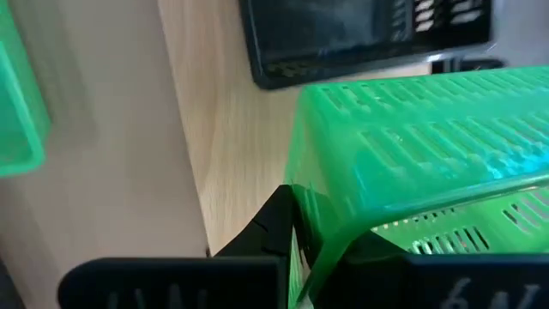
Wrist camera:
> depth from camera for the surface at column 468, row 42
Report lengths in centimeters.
18.4 cm
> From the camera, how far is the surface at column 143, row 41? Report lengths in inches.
7.6 in
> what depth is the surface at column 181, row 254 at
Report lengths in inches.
9.4 in
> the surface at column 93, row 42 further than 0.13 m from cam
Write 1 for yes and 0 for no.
1
